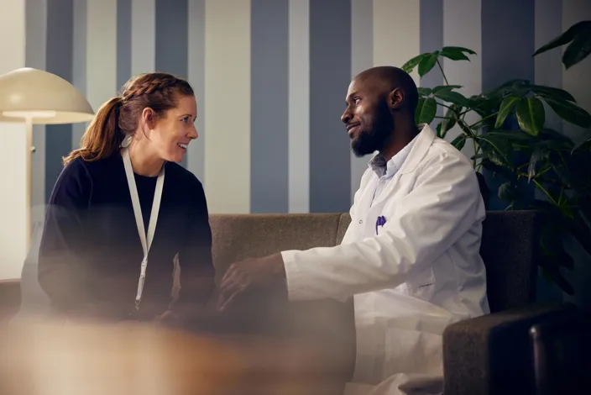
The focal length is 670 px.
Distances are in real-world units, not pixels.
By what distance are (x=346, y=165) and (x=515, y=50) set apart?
890 millimetres

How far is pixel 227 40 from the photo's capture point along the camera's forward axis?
132 inches

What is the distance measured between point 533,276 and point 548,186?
114cm

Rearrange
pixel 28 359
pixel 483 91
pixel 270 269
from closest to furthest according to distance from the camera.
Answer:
pixel 28 359 → pixel 270 269 → pixel 483 91

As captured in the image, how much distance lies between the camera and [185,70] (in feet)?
11.3

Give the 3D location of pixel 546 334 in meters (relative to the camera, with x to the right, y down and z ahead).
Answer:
(0.50, 0.27, 1.33)

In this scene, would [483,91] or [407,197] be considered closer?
[407,197]

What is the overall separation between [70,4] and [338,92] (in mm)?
1571

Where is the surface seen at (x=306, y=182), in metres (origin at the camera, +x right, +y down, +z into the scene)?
(0.05, -0.07, 3.18)

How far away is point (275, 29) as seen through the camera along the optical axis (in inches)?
129

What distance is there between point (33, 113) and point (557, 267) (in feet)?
7.47

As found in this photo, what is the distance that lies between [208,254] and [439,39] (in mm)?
1526

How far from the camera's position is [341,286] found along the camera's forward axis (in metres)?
1.52

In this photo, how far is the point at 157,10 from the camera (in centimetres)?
346

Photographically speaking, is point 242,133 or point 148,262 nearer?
point 148,262

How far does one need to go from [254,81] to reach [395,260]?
1974 mm

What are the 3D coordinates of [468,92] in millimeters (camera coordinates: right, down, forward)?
(756, -459, 2930)

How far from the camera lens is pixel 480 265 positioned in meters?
1.72

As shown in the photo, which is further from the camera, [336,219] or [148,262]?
[336,219]

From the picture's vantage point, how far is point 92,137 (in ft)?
6.57

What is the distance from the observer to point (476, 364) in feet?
3.90

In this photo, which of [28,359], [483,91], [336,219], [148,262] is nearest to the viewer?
[28,359]

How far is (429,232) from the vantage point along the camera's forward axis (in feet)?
5.21
